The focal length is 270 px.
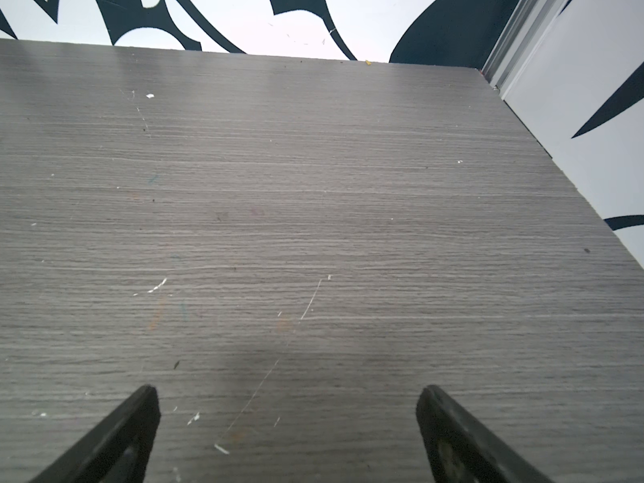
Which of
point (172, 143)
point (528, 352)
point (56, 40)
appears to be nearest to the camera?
point (528, 352)

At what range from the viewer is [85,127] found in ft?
0.735

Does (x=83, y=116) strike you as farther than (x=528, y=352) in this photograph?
Yes

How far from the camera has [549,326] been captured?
18.2 cm

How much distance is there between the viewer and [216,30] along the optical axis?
1.137 feet

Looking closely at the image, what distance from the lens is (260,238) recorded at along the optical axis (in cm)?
18.5

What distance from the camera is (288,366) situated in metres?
0.141

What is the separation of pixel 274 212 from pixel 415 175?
13.3 cm

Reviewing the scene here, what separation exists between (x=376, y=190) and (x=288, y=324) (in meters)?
0.132

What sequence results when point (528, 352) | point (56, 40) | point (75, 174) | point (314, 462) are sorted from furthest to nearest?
point (56, 40)
point (75, 174)
point (528, 352)
point (314, 462)

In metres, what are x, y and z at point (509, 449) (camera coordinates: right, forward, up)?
(0.042, 0.067, -0.045)

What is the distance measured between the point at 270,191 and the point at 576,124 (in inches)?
14.42

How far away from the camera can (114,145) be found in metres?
0.217

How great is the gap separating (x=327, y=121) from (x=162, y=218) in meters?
0.188

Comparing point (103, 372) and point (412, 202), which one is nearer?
point (103, 372)

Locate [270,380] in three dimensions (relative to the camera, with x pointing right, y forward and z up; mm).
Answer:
(-27, 135, -66)

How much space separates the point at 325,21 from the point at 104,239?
36.2cm

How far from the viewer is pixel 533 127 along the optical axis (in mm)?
397

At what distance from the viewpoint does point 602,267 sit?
0.722 feet

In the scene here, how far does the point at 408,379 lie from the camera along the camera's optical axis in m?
0.148

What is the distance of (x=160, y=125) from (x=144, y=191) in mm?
85

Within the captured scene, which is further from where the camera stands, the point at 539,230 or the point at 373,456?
the point at 539,230

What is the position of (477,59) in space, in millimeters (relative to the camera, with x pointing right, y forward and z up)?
(220, 423, 244)
